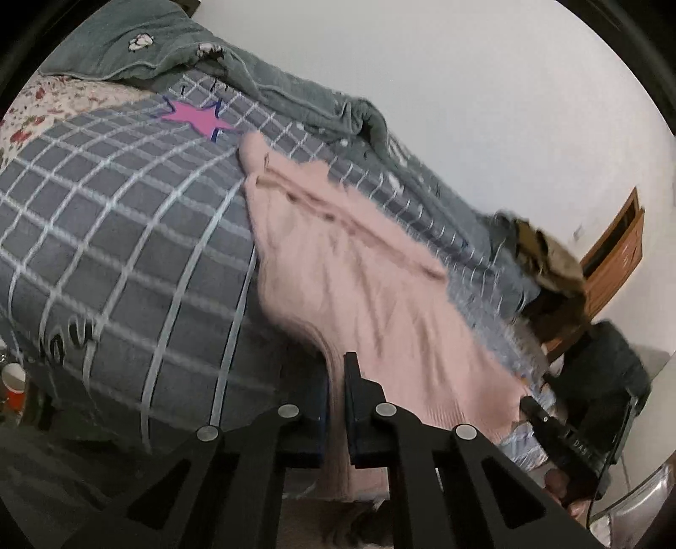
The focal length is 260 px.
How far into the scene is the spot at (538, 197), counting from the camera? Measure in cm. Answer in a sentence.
The spot at (538, 197) is at a depth of 94.9 cm.

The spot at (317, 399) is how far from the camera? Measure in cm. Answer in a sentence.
From the viewpoint of this photo, the spot at (317, 399) is 8.4 cm away.

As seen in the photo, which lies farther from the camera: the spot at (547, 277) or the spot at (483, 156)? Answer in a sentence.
Of the spot at (547, 277) and the spot at (483, 156), the more remote from the camera is the spot at (483, 156).

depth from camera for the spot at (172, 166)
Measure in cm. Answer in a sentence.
Looking through the camera, the spot at (172, 166) is about 18.7 cm away.

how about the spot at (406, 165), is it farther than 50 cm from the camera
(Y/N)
Y

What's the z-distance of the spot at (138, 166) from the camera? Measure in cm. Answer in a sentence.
Measured from the camera, the spot at (138, 166) is 15.9 cm away.

